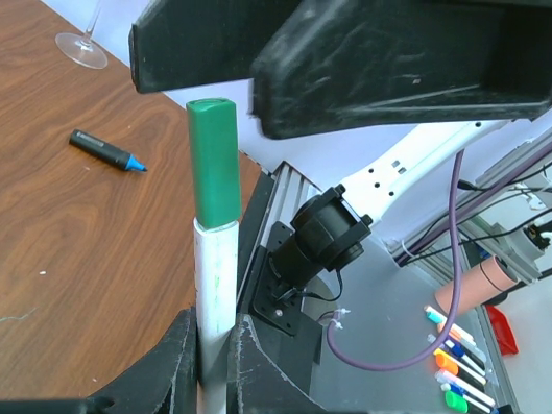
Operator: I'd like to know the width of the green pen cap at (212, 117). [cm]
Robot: 1.1 centimeters
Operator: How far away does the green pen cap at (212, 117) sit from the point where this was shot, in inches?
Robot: 3.7 inches
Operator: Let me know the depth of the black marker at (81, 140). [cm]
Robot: 49.2 centimeters
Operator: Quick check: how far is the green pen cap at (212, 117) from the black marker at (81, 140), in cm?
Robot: 45.1 centimeters
